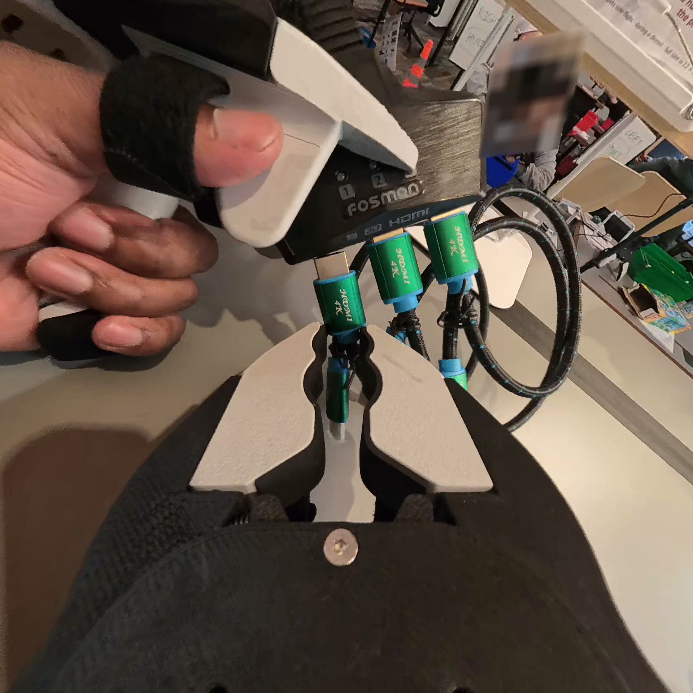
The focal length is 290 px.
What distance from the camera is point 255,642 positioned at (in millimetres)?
40

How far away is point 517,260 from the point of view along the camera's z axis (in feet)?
1.126

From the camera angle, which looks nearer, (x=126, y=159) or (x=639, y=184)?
(x=126, y=159)

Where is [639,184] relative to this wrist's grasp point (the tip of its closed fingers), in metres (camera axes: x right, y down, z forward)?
(1.276, -0.694, 1.119)

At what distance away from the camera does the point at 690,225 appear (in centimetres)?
248.6

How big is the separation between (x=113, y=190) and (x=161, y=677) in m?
0.127

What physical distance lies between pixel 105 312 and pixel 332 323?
3.47 inches

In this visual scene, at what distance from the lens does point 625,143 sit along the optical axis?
1814 millimetres

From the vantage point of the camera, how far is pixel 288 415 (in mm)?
81

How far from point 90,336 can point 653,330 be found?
200.6 centimetres

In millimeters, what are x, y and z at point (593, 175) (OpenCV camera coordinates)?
(1035, -716, 1216)

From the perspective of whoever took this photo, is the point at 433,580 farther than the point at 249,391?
No

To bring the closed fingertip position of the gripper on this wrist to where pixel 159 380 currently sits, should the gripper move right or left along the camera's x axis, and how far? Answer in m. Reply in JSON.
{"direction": "left", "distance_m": 0.093}

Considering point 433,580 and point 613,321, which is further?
point 613,321

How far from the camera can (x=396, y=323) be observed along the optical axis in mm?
135

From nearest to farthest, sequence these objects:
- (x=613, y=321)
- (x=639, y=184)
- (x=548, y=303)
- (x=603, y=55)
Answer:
(x=603, y=55)
(x=548, y=303)
(x=613, y=321)
(x=639, y=184)

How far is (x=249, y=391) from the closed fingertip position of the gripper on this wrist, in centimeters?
6.6

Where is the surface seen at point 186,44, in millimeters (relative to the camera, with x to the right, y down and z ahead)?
(-43, -80, 77)

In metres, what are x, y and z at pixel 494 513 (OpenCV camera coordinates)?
(0.030, 0.034, 0.058)

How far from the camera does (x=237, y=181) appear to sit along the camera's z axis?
88 millimetres

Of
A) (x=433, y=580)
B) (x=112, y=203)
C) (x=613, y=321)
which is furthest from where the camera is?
(x=613, y=321)

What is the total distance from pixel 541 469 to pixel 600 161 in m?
1.633

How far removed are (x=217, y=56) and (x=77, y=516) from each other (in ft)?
0.542

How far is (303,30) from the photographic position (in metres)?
0.102

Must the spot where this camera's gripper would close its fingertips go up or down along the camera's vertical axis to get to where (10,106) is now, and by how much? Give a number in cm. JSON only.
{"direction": "up", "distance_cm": 4.8}

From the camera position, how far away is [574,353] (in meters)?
0.172

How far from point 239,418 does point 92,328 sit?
0.273 feet
